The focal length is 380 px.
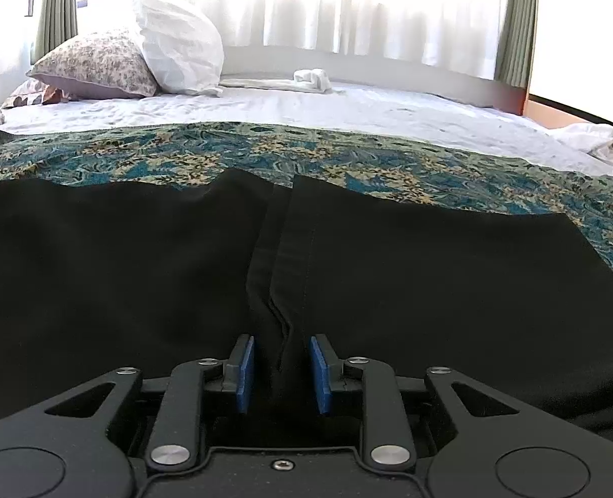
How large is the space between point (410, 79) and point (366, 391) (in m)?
1.762

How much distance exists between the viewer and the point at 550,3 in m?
1.135

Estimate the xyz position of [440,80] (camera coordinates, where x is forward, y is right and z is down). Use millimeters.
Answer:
(1576, 646, -797)

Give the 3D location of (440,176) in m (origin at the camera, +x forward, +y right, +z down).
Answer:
(0.451, 0.171, -0.092)

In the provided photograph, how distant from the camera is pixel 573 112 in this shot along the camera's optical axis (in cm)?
116.3

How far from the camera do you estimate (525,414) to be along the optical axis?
0.067 metres

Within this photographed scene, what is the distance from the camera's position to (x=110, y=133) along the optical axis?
0.513 m

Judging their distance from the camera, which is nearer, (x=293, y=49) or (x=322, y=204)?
(x=322, y=204)

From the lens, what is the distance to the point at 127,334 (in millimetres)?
152

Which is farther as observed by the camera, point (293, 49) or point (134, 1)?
point (293, 49)

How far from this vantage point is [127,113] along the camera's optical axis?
0.655m

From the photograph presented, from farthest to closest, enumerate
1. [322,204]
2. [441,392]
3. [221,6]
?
[221,6], [322,204], [441,392]

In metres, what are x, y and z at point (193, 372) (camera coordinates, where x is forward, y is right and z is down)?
(0.091, -0.029, 0.032)

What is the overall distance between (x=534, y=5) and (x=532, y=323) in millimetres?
1873

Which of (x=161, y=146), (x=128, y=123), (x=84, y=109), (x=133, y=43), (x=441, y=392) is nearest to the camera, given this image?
(x=441, y=392)

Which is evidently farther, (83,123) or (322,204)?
(83,123)

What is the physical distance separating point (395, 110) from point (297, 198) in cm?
81.2

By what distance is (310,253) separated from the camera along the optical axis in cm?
21.6

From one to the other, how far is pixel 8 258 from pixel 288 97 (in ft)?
2.983

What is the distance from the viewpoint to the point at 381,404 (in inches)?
3.09

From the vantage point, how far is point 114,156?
1.333ft

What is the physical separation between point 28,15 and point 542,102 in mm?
2363

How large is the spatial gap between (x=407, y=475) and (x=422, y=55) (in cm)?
182.1
